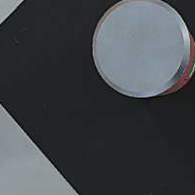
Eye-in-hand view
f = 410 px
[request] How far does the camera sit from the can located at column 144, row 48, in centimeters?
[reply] 30.6 centimeters
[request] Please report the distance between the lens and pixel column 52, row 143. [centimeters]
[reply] 44.7 centimeters
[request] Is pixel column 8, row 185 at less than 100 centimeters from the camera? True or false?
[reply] True
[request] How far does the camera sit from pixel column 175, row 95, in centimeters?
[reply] 40.9 centimeters
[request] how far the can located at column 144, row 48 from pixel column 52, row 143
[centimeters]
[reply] 18.3 centimeters
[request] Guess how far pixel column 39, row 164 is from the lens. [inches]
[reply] 17.9 inches
